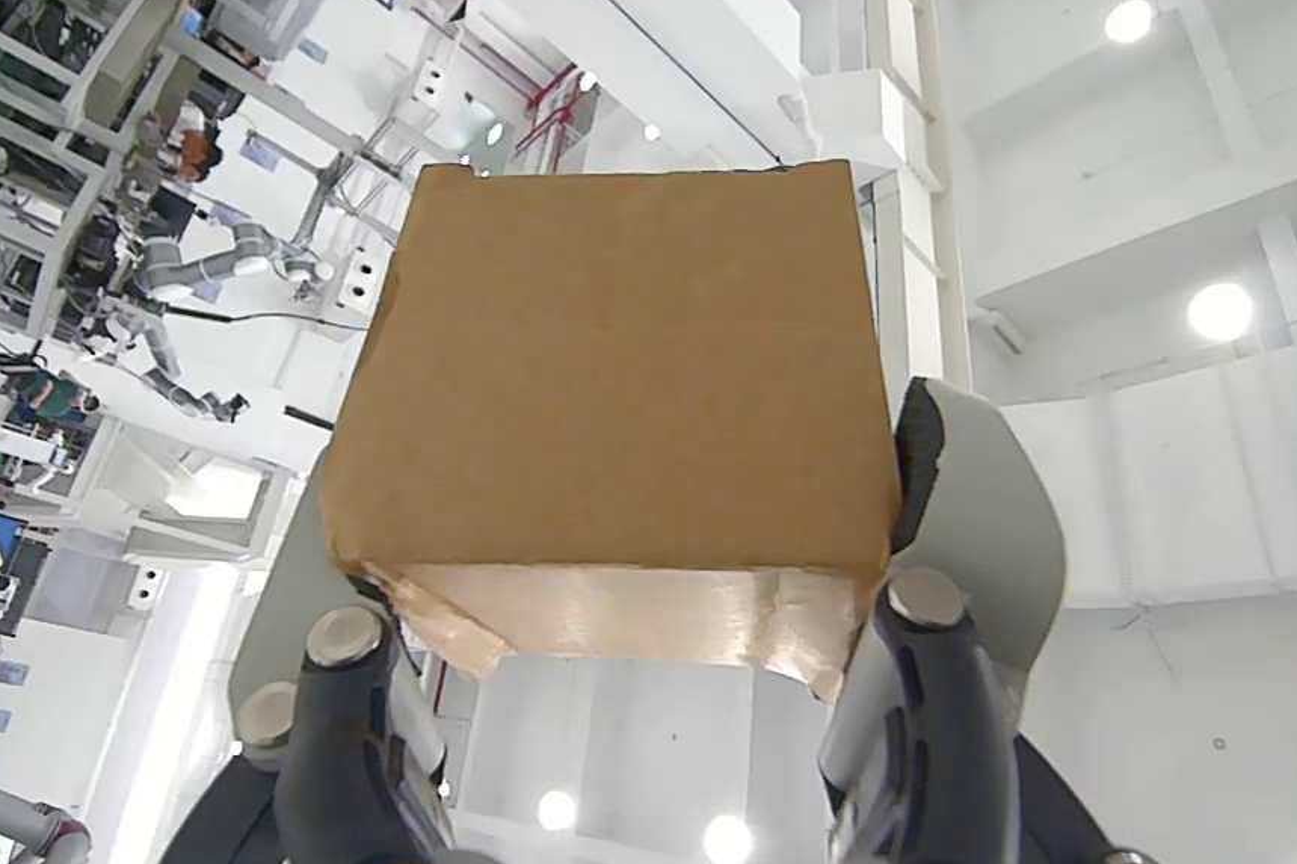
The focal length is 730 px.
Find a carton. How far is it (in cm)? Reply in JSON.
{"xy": [607, 376], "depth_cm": 11.0}
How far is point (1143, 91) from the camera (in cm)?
419.8
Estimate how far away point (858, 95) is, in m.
4.401
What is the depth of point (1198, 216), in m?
3.751
